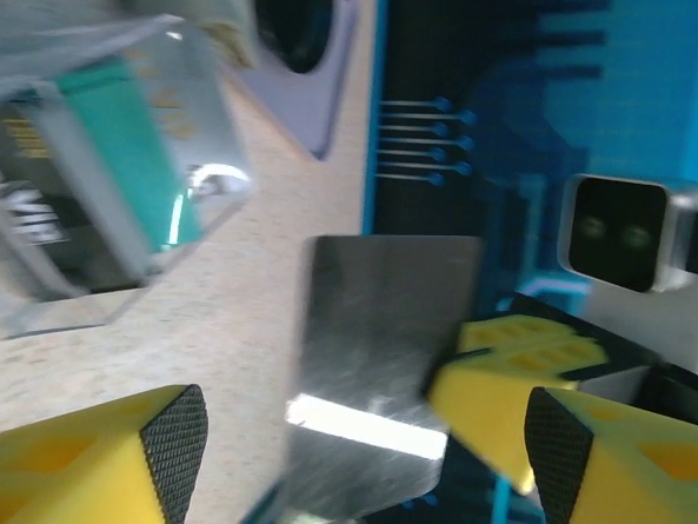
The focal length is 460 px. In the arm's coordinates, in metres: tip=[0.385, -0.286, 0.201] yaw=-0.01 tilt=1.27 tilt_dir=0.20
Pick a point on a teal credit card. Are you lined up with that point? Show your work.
Teal credit card: pixel (124, 153)
Where the gripper would land if it went straight down: left of the image
Error right in the image ~ 0.074 m
Error up in the image ~ 0.042 m
Image right, in the arm's axes = (cos(yaw), sin(yaw)) = (cos(-0.01), sin(-0.01)) = (1.000, -0.010)
Image up, in the arm's axes = (-sin(yaw), cos(yaw)) = (0.010, 1.000)
Move = error right * image right + error up * image up = 0.074 * (1.000, -0.010) + 0.042 * (0.010, 1.000) = (0.074, 0.041) m
Goal = tip + move = (0.385, -0.286) + (0.074, 0.041) = (0.459, -0.245) m
Length of the move = sqrt(0.074**2 + 0.041**2) = 0.085 m
Lined up (within 0.02 m)? 0.085 >= 0.02, so no
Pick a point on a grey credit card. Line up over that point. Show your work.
Grey credit card: pixel (383, 347)
Where the gripper would land if it went straight down: left of the image
Error right in the image ~ 0.032 m
Error up in the image ~ -0.005 m
Image right, in the arm's axes = (cos(yaw), sin(yaw)) = (cos(-0.01), sin(-0.01)) = (1.000, -0.010)
Image up, in the arm's axes = (-sin(yaw), cos(yaw)) = (0.010, 1.000)
Move = error right * image right + error up * image up = 0.032 * (1.000, -0.010) + (-0.005) * (0.010, 1.000) = (0.032, -0.005) m
Goal = tip + move = (0.385, -0.286) + (0.032, -0.005) = (0.417, -0.291) m
Length of the move = sqrt(0.032**2 + (-0.005)**2) = 0.032 m
Already lined up (within 0.02 m)? 0.032 >= 0.02, so no
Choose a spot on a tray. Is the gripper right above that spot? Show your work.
Tray: pixel (206, 136)
Where the gripper would land if it went straight down: left of the image
Error right in the image ~ 0.122 m
Error up in the image ~ 0.046 m
Image right, in the arm's axes = (cos(yaw), sin(yaw)) = (cos(-0.01), sin(-0.01)) = (1.000, -0.010)
Image up, in the arm's axes = (-sin(yaw), cos(yaw)) = (0.010, 1.000)
Move = error right * image right + error up * image up = 0.122 * (1.000, -0.010) + 0.046 * (0.010, 1.000) = (0.122, 0.045) m
Goal = tip + move = (0.385, -0.286) + (0.122, 0.045) = (0.507, -0.241) m
Length of the move = sqrt(0.122**2 + 0.045**2) = 0.130 m
Lined up (within 0.02 m)? 0.130 >= 0.02, so no
